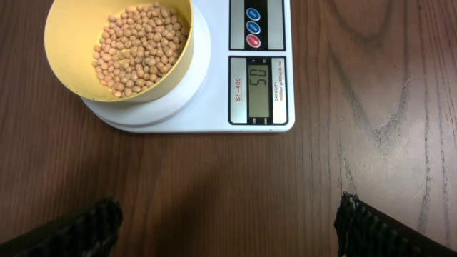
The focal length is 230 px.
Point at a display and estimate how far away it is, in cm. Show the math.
Pixel: (259, 103)
Endpoints: (258, 65), (259, 117)
Apparent size = √((259 − 258)² + (117 − 65)²) = 52 px
Actual size ≈ 5.1 cm
Distance = focal length × actual size / apparent size = 230 × 5.1 / 52 = 22.6 cm
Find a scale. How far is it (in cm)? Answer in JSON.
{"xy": [230, 96], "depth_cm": 21.6}
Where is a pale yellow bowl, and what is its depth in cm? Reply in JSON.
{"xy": [76, 21], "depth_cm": 19.5}
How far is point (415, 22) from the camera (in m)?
0.229
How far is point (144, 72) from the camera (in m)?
0.194
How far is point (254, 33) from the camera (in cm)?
22.9
